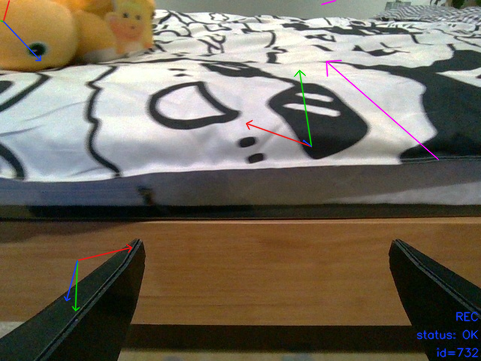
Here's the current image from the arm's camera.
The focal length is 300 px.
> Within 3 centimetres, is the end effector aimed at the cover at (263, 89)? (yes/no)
Yes
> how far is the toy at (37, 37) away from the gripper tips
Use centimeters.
About 31.0 centimetres
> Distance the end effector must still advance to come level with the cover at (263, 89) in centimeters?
About 17.2 centimetres
